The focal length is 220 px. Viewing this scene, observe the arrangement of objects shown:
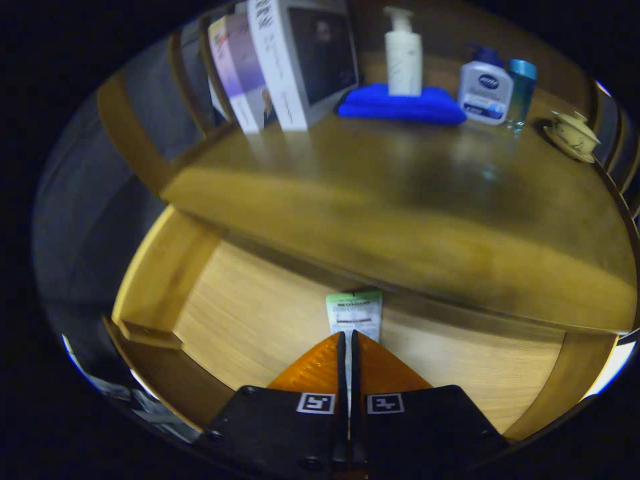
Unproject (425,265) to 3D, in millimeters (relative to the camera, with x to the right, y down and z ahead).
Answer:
(54, 15, 102)

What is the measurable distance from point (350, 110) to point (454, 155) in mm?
120

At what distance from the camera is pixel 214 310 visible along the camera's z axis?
244 mm

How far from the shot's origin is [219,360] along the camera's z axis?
0.680ft

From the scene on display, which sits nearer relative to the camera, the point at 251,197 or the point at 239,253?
the point at 251,197

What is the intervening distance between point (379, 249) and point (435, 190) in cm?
6.5

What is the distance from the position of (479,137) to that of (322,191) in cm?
18.3

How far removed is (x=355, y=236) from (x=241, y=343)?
0.201 metres

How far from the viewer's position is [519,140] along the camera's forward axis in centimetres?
14.8

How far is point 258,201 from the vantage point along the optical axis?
15.5 centimetres

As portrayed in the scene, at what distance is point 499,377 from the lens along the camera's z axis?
0.124m

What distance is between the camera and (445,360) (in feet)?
0.520

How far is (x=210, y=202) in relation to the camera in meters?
0.170

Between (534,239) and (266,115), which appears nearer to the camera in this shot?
(534,239)

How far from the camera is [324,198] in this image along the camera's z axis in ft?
0.467

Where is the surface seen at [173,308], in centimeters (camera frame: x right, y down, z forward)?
(-20.7, 10.2, 23.6)

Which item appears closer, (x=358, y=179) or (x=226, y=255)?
(x=358, y=179)
